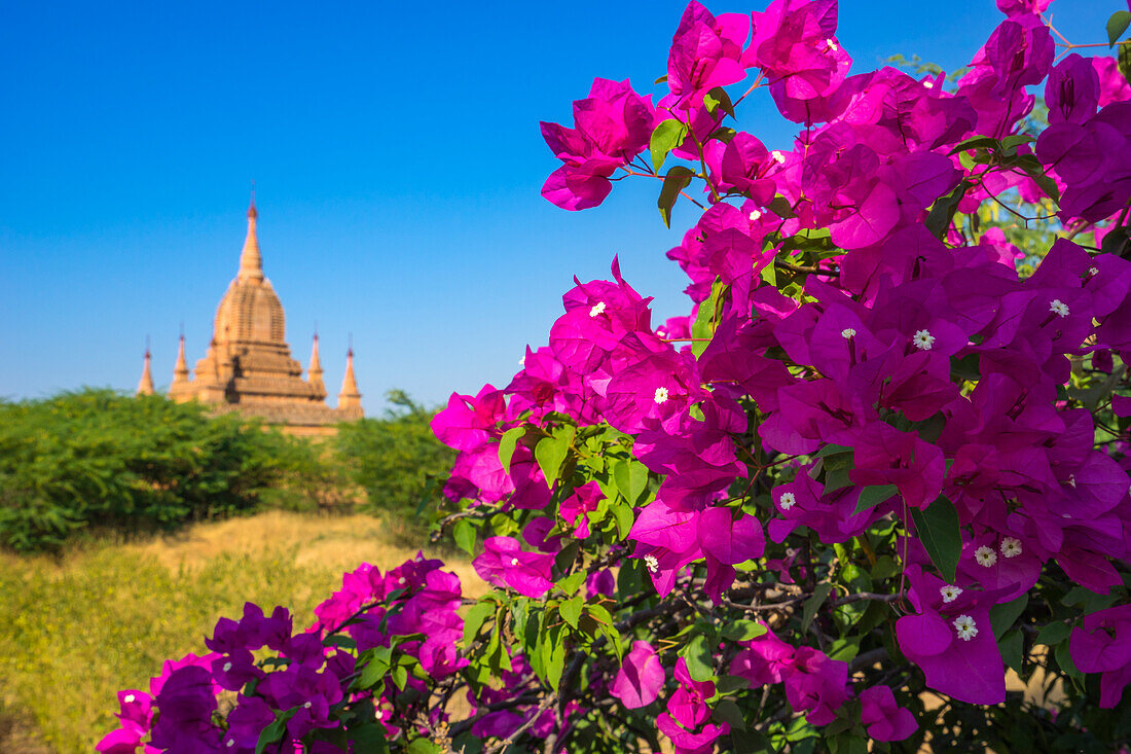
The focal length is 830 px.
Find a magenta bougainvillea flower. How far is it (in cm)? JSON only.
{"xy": [513, 566], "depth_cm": 55.5}
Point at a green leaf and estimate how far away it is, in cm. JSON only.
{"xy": [940, 536], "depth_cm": 45.9}
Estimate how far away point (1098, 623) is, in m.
0.494
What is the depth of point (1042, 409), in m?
0.463
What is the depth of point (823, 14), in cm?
50.4
